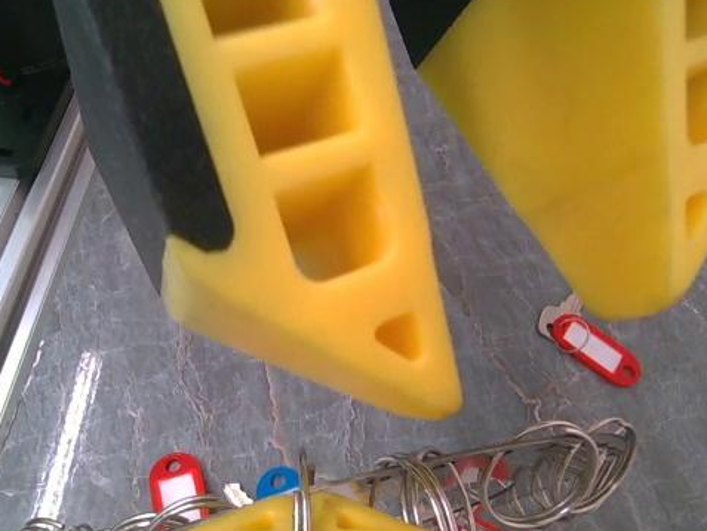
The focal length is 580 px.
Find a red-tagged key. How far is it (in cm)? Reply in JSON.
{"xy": [575, 334], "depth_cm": 29.5}
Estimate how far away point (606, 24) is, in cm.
7.3
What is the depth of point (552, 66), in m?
0.083
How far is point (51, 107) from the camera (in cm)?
34.4
